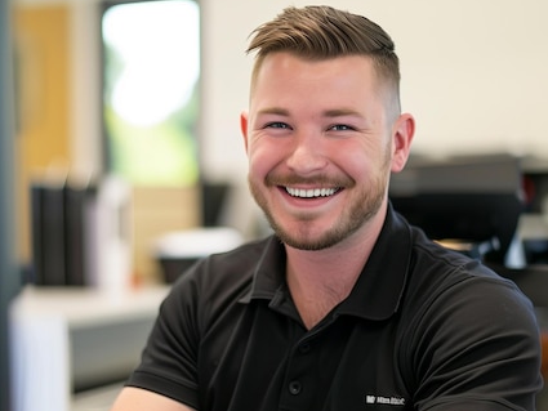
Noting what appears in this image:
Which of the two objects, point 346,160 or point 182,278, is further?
point 182,278

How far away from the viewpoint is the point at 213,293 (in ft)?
3.82

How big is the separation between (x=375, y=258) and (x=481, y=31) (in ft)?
6.61

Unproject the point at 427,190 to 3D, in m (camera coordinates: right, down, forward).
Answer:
(0.25, -0.03, 1.37)

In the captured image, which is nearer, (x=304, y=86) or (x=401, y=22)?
(x=304, y=86)

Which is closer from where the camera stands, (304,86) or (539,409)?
(304,86)

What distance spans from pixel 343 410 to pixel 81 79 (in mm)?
4478

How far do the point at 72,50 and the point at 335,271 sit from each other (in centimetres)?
444

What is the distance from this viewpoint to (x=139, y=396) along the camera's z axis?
1.12 m

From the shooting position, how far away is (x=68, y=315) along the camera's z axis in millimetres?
2090

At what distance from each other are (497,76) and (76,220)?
2.36 m

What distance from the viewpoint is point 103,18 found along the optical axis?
15.7 feet

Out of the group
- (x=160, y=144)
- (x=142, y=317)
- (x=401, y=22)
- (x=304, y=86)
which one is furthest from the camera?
(x=160, y=144)

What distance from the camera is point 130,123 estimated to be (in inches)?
200

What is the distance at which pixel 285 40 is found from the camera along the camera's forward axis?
905mm

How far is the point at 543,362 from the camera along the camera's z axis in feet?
3.66

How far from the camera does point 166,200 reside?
2.97 m

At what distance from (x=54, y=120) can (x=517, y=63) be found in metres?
2.84

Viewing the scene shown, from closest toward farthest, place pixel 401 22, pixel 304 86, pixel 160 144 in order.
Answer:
pixel 304 86
pixel 401 22
pixel 160 144

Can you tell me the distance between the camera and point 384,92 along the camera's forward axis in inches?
36.9

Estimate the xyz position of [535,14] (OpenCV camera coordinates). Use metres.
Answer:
(0.53, -0.39, 1.68)

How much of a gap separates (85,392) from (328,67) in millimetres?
1538

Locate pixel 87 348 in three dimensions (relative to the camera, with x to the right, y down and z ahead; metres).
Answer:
(-0.50, 0.39, 2.28)
